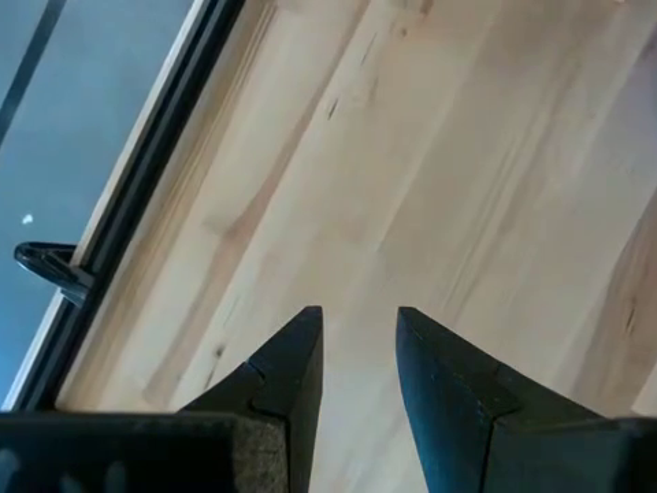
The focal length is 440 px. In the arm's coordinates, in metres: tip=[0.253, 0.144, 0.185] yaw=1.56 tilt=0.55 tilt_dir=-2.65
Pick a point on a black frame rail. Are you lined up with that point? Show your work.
Black frame rail: at (207, 36)
Where the gripper would land: (424, 314)
Offset right in the picture ~ -0.154 m
Offset up in the picture ~ 0.210 m
Picture right, in the arm's axes = (cos(yaw), sin(yaw)) = (cos(1.56), sin(1.56)) = (0.011, 1.000)
Picture up, in the arm's axes = (-sin(yaw), cos(yaw)) = (-1.000, 0.011)
Move = offset right * picture right + offset up * picture up = -0.154 * (0.011, 1.000) + 0.210 * (-1.000, 0.011) = (-0.212, -0.152) m
Goal = tip + move = (0.253, 0.144) + (-0.212, -0.152) = (0.041, -0.008) m
Distance to move = sqrt((-0.212)**2 + (-0.152)**2) = 0.261 m
Lined up (within 0.02 m)? 0.261 >= 0.02, so no
